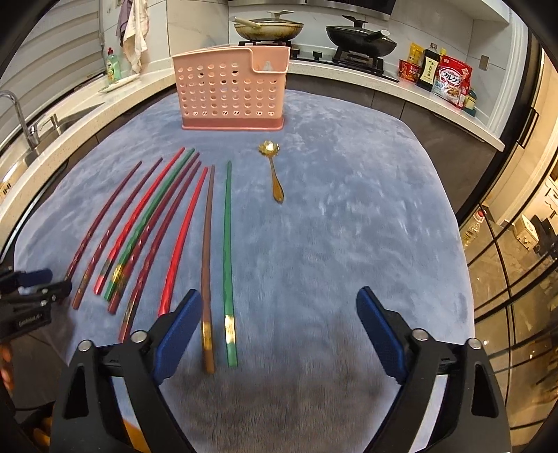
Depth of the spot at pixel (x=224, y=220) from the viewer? 0.216 m
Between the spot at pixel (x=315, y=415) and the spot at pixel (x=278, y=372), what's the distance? 0.046 m
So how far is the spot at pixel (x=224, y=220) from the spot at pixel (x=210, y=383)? 0.153 m
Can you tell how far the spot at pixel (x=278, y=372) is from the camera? 0.136 m
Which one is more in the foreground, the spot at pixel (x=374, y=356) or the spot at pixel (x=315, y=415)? the spot at pixel (x=315, y=415)
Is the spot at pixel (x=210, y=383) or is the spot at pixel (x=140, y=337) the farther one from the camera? the spot at pixel (x=210, y=383)
